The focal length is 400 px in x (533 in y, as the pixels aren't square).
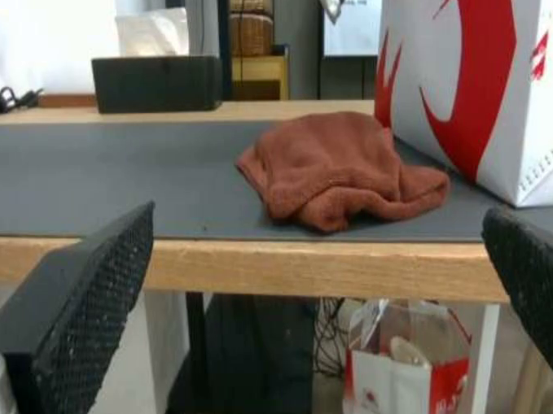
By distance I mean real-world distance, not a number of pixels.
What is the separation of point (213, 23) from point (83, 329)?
4.600 feet

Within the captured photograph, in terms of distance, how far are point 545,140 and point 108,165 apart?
15.20 inches

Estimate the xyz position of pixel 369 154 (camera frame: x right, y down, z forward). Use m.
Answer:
(0.068, -0.030, 0.298)

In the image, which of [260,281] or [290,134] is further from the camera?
[290,134]

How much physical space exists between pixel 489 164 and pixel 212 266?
0.695 ft

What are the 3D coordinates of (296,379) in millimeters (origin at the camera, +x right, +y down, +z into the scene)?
(56, 394, 1214)

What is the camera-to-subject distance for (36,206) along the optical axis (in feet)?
1.029

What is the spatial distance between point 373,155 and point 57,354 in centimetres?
25.0

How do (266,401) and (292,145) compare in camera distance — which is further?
(266,401)

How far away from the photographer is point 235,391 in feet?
3.974

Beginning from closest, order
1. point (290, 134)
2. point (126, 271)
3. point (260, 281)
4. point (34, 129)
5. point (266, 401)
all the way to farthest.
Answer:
point (126, 271)
point (260, 281)
point (290, 134)
point (34, 129)
point (266, 401)

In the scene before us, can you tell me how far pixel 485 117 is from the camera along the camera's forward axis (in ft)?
0.977

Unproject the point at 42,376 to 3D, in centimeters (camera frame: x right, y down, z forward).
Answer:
(-4.1, 2.2, 7.0)

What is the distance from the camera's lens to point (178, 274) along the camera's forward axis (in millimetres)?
250

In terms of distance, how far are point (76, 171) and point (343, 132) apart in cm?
26.6

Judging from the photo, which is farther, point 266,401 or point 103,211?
point 266,401

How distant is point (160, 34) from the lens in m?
0.743

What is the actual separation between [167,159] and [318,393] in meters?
0.945

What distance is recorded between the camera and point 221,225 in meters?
0.268

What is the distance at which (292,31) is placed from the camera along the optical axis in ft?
8.727

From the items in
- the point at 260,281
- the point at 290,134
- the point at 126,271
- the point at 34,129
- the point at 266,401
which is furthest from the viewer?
the point at 266,401

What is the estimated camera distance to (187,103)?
0.754 metres

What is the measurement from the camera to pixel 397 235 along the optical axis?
0.246 m
